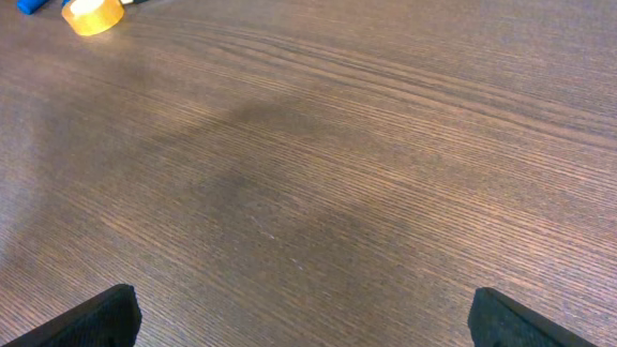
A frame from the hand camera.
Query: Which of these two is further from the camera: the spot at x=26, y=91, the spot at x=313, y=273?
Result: the spot at x=26, y=91
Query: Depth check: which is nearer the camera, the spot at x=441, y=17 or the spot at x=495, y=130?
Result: the spot at x=495, y=130
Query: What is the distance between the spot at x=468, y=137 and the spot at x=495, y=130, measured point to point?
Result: around 19 mm
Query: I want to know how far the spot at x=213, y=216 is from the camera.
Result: around 222 mm
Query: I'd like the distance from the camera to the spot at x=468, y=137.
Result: around 228 mm
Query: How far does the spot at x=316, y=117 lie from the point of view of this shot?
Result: around 256 mm
